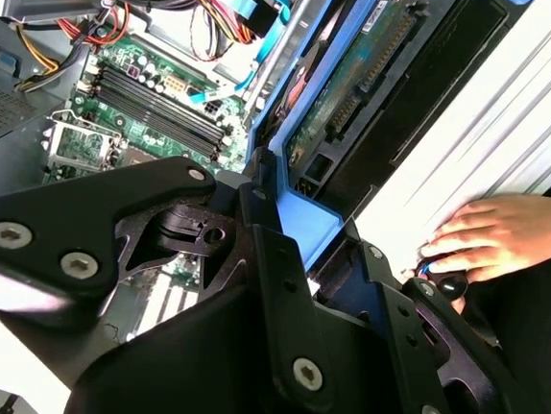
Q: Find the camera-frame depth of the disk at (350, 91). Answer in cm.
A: Roughly 12.3 cm.
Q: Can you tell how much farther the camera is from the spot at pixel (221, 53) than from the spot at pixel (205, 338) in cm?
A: Roughly 29.0 cm.
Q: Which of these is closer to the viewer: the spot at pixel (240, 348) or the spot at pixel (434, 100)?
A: The spot at pixel (240, 348).
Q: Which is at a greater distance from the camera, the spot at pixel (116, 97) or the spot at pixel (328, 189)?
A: The spot at pixel (116, 97).
